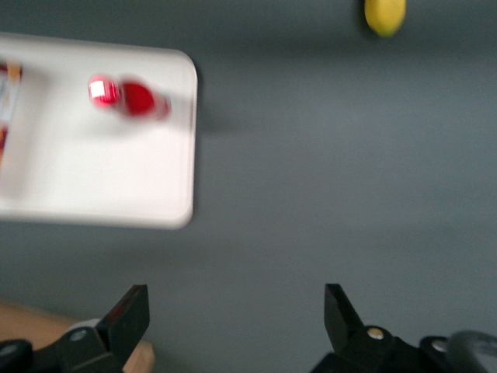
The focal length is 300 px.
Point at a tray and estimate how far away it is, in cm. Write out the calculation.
Location: (93, 179)
Edges: (91, 223), (100, 43)
Span in the image = sqrt((100 - 91)^2 + (223 - 43)^2) = 180 px
True span: about 28.2 cm
Distance from the camera = focal length * true span / span in the image = 300 * 28.2 / 180 = 47.0 cm
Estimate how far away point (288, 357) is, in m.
0.549
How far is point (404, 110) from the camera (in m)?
0.490
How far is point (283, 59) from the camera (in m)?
0.472
